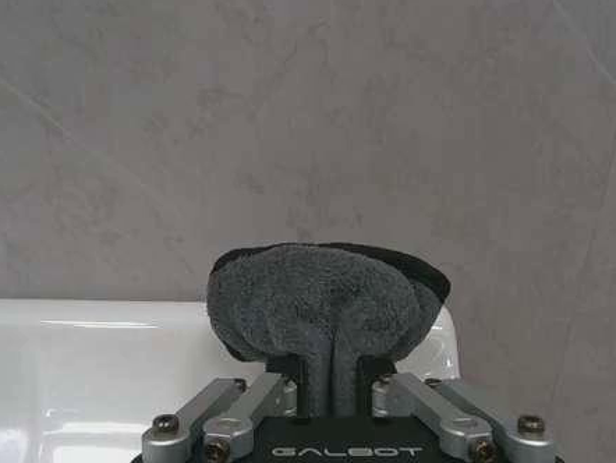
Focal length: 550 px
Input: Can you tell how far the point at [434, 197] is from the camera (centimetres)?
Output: About 27.5 cm.
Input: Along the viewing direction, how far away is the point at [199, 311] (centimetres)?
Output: About 28.3 cm.
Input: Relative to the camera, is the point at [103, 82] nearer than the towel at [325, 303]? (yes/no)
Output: No.
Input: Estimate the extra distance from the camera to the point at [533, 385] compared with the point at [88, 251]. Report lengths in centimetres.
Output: About 5.0 cm.
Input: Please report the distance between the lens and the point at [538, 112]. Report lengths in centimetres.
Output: About 26.0 cm.
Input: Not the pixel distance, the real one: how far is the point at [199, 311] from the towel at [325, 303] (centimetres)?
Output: About 12.0 cm.
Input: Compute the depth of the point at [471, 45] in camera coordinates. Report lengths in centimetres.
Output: About 24.6 cm.
